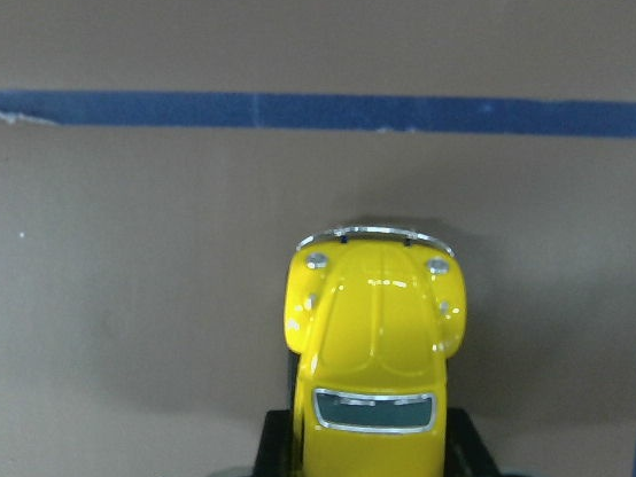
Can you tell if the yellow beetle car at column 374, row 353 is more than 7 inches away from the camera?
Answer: no
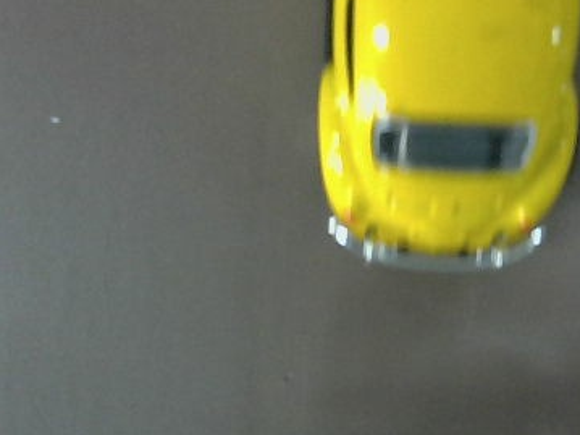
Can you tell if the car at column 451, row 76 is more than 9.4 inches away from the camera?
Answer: no
